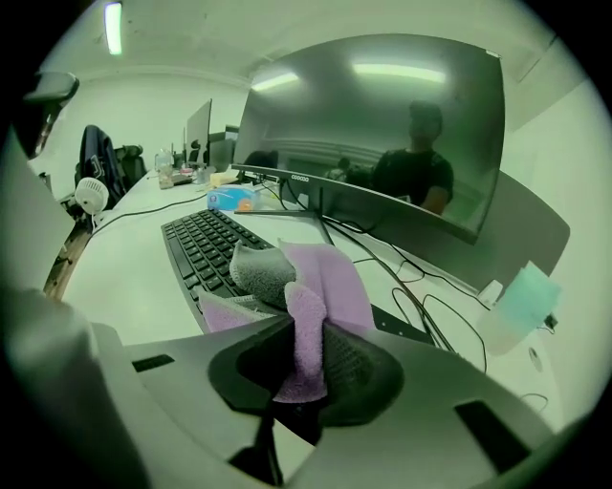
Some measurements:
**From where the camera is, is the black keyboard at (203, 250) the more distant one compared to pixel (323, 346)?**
Yes

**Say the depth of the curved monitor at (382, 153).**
187 millimeters

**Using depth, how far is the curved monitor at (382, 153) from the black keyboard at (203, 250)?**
303 millimeters

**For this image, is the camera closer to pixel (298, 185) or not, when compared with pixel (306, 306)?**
No

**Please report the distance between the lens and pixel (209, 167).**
713 millimeters

